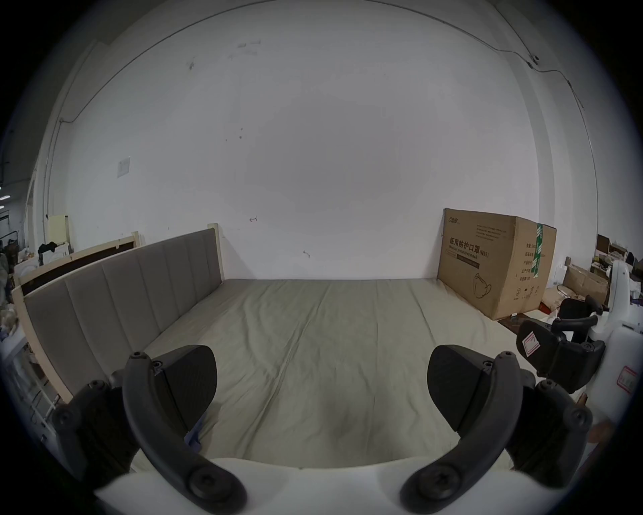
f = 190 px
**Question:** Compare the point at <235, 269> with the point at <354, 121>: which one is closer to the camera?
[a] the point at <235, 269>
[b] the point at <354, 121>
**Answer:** [b]

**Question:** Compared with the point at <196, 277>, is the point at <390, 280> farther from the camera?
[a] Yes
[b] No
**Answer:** [a]

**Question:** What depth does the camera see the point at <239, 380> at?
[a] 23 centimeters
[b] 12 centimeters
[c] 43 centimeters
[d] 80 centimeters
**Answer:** [c]

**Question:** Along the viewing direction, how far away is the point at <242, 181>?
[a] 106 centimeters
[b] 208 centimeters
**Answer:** [a]

